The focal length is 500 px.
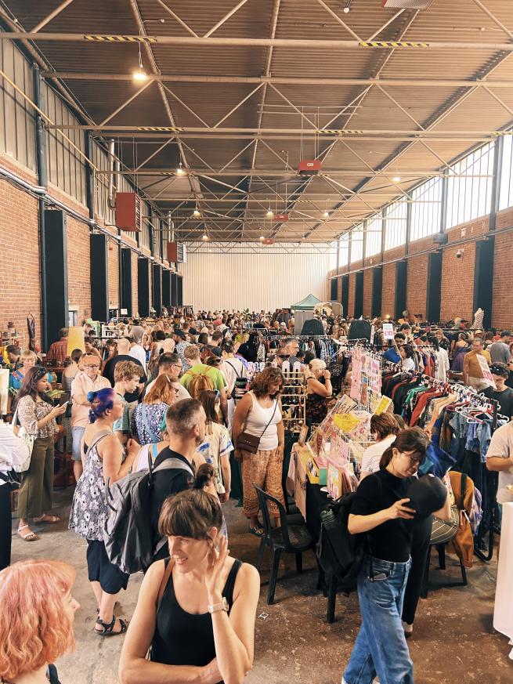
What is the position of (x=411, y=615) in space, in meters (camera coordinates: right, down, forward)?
(1.03, 1.81, 3.28)

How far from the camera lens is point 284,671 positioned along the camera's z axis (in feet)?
9.91

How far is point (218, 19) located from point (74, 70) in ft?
12.1

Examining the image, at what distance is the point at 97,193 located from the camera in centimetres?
1483

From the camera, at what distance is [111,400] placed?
10.3ft

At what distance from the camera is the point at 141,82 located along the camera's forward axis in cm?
1058

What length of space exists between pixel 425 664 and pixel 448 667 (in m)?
0.13

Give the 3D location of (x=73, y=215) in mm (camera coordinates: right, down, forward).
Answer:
(-4413, -3055, 11922)

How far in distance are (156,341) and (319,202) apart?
16.8 meters

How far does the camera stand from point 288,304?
38.0 m

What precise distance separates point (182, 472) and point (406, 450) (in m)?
1.12

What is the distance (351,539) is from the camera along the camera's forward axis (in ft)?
8.14

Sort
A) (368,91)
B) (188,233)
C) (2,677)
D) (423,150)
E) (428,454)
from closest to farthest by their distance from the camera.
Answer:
(2,677)
(428,454)
(368,91)
(423,150)
(188,233)

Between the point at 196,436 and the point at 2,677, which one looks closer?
the point at 2,677

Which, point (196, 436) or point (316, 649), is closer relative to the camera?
point (196, 436)

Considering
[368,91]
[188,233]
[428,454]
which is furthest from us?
[188,233]

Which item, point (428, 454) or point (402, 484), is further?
point (428, 454)

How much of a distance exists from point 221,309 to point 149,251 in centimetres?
1360

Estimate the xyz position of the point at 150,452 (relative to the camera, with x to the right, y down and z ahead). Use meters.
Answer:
(-0.65, 0.67, 3.03)

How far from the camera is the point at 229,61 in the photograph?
9.80m

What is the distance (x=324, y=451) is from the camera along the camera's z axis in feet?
14.8

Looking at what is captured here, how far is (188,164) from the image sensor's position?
17.5 meters

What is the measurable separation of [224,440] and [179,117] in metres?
11.5
